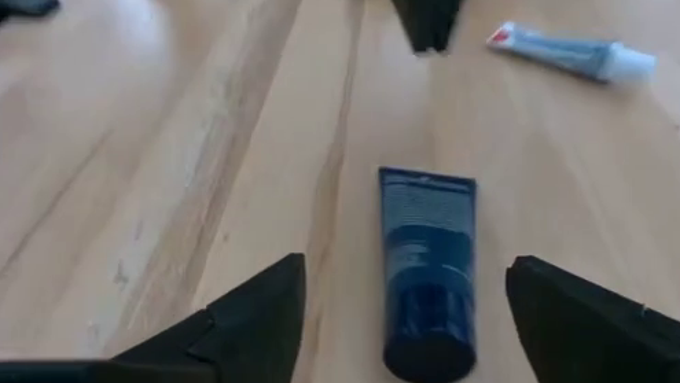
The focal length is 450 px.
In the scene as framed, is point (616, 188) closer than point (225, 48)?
Yes

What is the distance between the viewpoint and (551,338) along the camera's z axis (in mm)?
84

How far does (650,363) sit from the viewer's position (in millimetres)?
59

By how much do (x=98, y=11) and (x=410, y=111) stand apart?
9.15 inches

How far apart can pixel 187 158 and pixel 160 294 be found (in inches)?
2.91

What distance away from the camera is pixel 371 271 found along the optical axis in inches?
6.85

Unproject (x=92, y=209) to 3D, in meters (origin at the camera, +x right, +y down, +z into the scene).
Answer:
(-0.103, 0.008, 0.194)

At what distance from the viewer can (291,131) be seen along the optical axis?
9.18 inches

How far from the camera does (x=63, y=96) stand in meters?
0.25

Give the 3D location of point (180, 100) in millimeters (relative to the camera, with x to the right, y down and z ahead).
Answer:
(-86, -49, 249)

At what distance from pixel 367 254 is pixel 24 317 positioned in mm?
122

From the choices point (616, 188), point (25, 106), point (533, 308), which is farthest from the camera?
point (25, 106)

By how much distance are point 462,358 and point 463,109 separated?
15.5 centimetres

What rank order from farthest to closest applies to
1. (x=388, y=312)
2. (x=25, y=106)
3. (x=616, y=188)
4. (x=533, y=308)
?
(x=25, y=106) > (x=616, y=188) > (x=388, y=312) > (x=533, y=308)

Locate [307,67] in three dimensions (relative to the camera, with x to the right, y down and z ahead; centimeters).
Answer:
(-2.0, -7.5, 27.7)

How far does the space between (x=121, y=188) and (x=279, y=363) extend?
148 mm

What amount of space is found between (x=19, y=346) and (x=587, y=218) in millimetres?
222

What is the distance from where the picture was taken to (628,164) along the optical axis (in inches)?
8.72

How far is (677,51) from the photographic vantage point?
30.8cm

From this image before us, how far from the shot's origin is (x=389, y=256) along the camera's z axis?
0.511 ft

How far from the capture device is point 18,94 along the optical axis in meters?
0.25

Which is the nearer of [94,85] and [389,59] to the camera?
[94,85]
